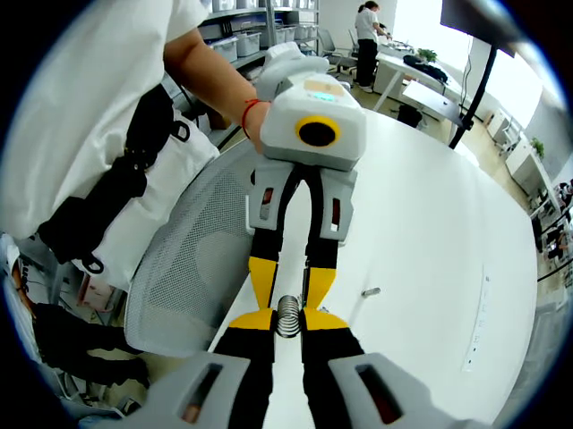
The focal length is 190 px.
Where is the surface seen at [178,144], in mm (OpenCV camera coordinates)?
(-152, -107, 211)

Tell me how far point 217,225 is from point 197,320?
184mm

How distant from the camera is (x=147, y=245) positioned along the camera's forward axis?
209 millimetres

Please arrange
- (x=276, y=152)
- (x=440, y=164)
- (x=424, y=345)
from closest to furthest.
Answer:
(x=276, y=152) → (x=424, y=345) → (x=440, y=164)

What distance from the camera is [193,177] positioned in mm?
270

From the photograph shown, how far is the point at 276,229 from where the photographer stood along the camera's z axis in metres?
0.142

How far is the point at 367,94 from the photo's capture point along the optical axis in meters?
2.123

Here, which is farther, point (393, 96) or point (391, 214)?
point (393, 96)

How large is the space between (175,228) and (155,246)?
4.5 centimetres

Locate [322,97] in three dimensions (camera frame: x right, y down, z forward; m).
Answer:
(0.019, -0.073, 0.092)

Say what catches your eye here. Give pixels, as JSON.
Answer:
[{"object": "grey mesh chair", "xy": [179, 278]}]

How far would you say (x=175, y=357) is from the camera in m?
0.223

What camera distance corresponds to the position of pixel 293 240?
1.217 feet

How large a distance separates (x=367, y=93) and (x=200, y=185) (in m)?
2.926

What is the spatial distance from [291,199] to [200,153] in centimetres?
21.6

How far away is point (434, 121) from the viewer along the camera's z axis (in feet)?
6.192

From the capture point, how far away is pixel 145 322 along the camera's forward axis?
0.194 metres

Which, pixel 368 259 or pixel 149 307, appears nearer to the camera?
pixel 149 307
